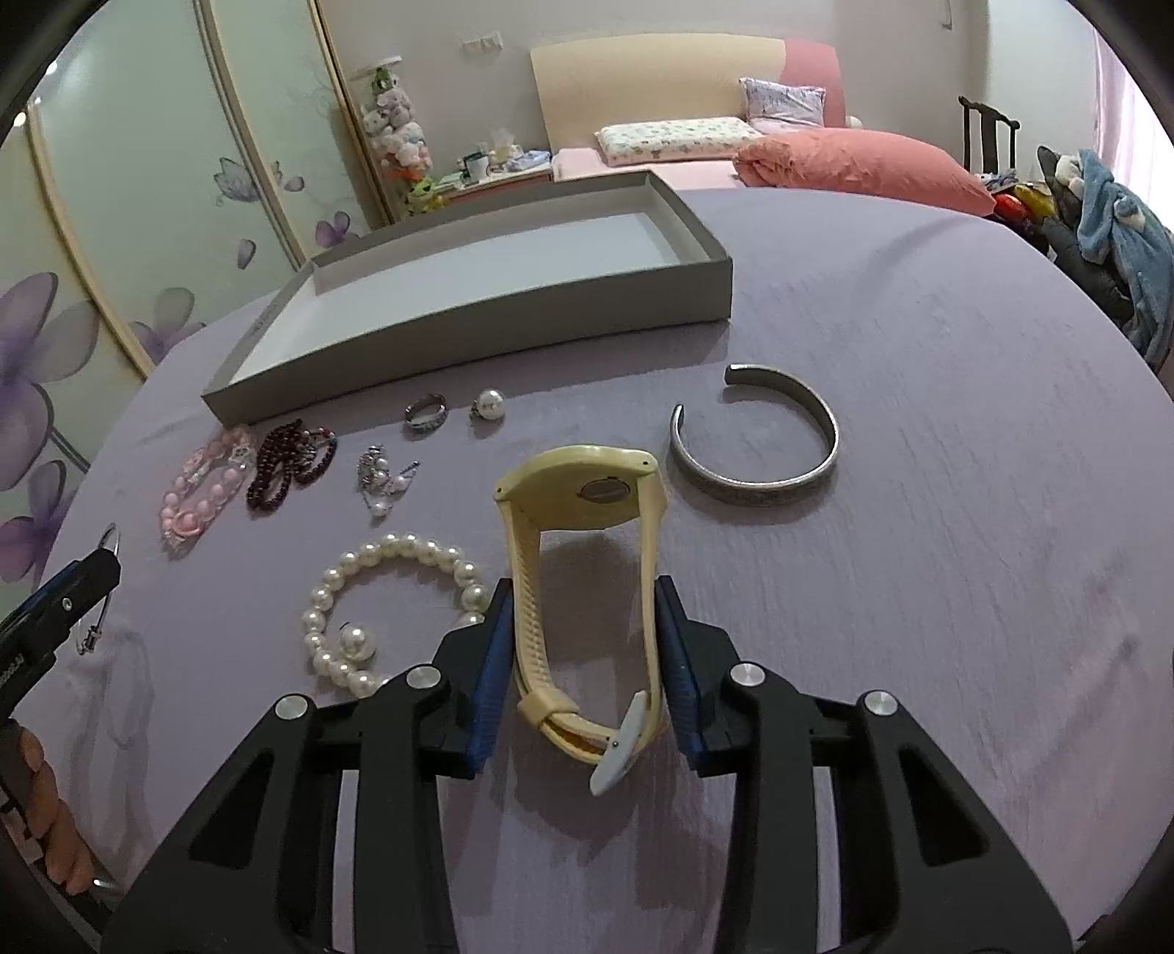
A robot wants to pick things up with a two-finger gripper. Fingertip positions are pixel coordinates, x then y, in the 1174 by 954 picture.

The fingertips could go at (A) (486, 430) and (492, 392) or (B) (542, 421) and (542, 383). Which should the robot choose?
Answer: A

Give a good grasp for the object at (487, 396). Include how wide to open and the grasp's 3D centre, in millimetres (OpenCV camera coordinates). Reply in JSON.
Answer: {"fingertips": [[491, 443], [496, 379]], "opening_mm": 42, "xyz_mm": [-40, -29, 193]}

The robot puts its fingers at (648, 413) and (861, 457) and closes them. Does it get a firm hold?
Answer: Yes

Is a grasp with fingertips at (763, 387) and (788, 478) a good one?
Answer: No

